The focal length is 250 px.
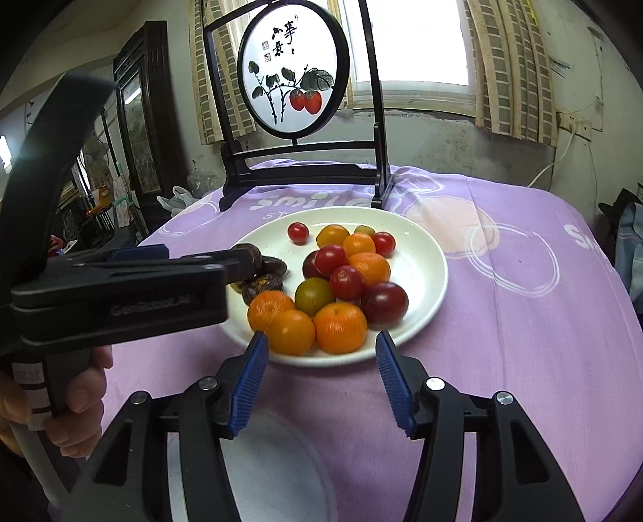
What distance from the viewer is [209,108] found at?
33.12 inches

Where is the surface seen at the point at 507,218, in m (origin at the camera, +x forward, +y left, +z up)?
(0.313, -0.299, 0.089)

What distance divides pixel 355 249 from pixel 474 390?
18.7 cm

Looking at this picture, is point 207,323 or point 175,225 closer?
point 207,323

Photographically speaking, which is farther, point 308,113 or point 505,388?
point 308,113

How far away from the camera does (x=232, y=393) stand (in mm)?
74

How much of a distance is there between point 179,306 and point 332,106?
378mm

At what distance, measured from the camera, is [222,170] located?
52.25 inches

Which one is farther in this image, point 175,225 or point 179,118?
point 179,118

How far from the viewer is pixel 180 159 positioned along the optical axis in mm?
1309

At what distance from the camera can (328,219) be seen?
0.353 m

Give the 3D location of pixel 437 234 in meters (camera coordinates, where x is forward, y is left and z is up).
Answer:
(0.316, -0.159, 0.054)

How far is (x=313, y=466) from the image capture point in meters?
0.134

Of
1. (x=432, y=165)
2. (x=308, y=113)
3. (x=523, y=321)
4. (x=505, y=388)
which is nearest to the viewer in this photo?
(x=505, y=388)

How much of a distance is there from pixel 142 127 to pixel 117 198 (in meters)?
0.578

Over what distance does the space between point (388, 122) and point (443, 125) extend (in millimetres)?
225

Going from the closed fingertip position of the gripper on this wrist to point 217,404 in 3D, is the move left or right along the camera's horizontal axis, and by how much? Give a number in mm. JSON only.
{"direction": "left", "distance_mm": 36}

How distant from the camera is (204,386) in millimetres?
73

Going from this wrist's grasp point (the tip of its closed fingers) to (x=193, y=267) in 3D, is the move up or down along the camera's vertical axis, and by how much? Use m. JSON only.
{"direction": "up", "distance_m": 0.039}

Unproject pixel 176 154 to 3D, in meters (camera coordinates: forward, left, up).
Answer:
(1.265, 0.946, 0.768)

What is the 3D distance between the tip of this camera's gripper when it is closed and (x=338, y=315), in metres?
0.059

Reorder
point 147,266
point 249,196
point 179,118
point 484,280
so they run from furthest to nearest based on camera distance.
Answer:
point 179,118 > point 249,196 > point 484,280 > point 147,266

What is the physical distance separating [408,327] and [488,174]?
98.8 cm

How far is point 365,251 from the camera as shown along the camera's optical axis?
26.7 cm

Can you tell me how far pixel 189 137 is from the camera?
1240mm

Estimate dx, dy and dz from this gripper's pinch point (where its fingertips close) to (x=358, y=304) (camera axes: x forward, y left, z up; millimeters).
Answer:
(77, -29, 10)

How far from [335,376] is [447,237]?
0.237 m
